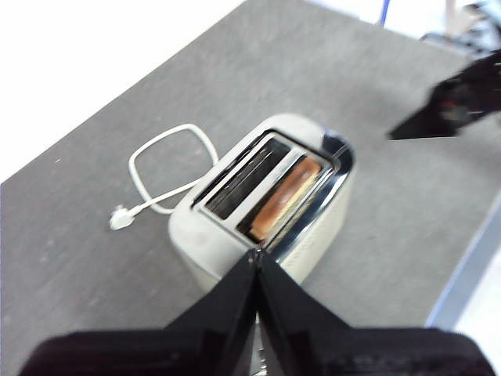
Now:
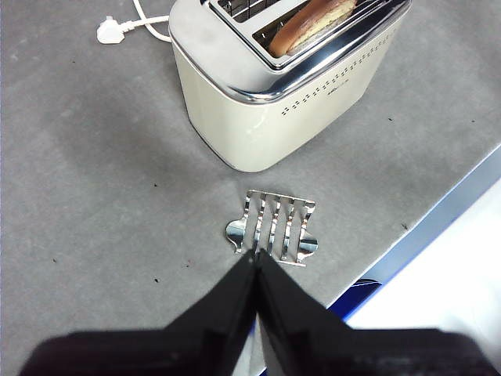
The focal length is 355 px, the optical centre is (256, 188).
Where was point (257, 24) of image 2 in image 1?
[238, 216]
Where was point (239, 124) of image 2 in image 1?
hidden
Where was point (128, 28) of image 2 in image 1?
[136, 212]
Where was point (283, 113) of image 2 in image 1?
hidden
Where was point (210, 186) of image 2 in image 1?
hidden
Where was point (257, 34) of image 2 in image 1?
[240, 225]
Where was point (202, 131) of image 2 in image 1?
hidden
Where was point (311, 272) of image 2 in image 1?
out of view
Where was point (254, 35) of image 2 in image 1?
[237, 226]
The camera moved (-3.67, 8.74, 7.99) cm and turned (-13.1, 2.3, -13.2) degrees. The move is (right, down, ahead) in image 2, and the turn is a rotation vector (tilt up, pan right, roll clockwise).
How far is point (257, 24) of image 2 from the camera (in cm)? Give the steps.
In image 1: (238, 216)
Lens distortion: small
With the camera's turn undone = (238, 216) rotated by (13.1, -2.3, 13.2) degrees = (227, 128)
Parallax in y = 128 - 24 = 104 px
Pixels from centre = 128 - 188 = -60 px
Depth = (focal length · move down - pixels from centre · move ahead) / parallax = (355 · 8.74 - (-60) · 7.99) / 104 = (3102.7 - (-479.4)) / 104 = 3582.1 / 104 = 34.4 cm
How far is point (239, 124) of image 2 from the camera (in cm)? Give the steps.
In image 1: hidden, so can't triangulate
Estimated depth ≈ 35.6 cm
